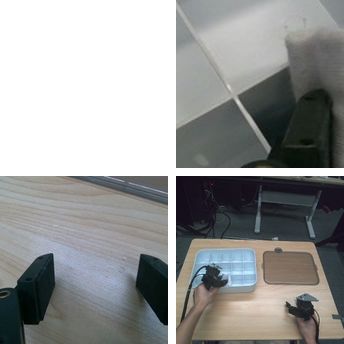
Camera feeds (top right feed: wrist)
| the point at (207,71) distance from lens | 28.6 cm |
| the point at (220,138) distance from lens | 20.8 cm |
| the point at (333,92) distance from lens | 9.7 cm |
